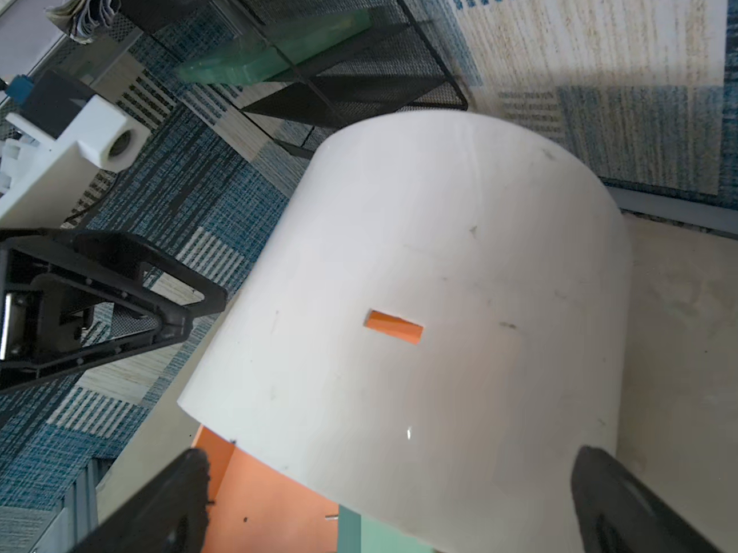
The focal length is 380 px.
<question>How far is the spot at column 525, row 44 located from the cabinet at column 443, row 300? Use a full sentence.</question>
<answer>The segment joining the spot at column 525, row 44 and the cabinet at column 443, row 300 has a length of 11.6 inches.</answer>
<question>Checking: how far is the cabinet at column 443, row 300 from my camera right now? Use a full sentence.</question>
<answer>From the lens, the cabinet at column 443, row 300 is about 6.0 inches away.</answer>
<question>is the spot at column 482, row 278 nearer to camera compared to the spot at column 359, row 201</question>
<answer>Yes</answer>
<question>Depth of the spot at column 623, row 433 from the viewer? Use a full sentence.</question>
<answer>In this image, the depth of the spot at column 623, row 433 is roughly 11.3 inches.</answer>
